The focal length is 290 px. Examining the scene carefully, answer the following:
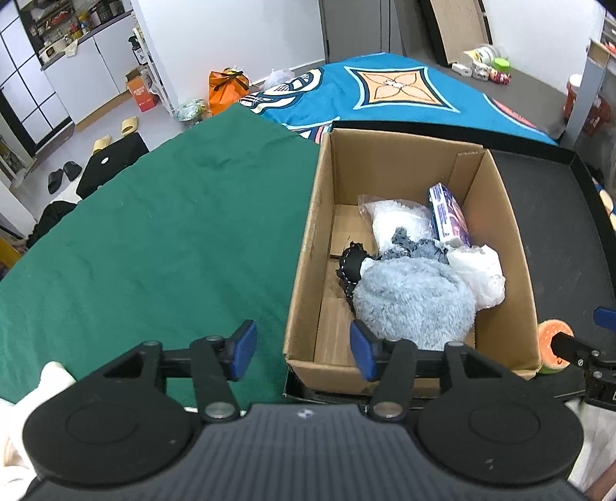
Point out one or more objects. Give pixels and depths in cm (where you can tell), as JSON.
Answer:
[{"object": "green cloth", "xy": [153, 238], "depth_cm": 33.6}, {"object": "cardboard box", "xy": [497, 246]}, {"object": "black strap", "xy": [349, 265], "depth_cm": 23.7}, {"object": "plush hamburger", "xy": [547, 352]}, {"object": "purple pack", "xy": [448, 211], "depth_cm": 22.1}, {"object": "fluffy grey-blue plush", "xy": [412, 300], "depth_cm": 15.3}]

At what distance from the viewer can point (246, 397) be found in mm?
221

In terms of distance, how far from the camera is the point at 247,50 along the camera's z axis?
44.72 inches

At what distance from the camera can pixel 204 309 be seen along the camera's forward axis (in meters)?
0.274

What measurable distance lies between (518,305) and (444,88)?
468 mm

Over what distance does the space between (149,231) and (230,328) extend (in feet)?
0.623

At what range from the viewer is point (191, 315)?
273 millimetres

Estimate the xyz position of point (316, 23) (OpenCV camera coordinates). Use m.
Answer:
(0.069, -1.287, 1.187)

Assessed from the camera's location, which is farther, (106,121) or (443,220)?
(106,121)

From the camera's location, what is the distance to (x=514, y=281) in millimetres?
157

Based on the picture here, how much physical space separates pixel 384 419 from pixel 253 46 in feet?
5.118

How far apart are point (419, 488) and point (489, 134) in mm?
417

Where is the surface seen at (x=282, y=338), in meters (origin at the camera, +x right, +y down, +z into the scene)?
(-0.019, 0.071, 0.247)

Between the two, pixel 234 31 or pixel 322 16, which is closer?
pixel 234 31

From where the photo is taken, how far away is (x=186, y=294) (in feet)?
0.942

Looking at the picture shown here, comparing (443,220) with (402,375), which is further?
(443,220)

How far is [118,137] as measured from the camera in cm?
140.3

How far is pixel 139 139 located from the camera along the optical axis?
0.928 m
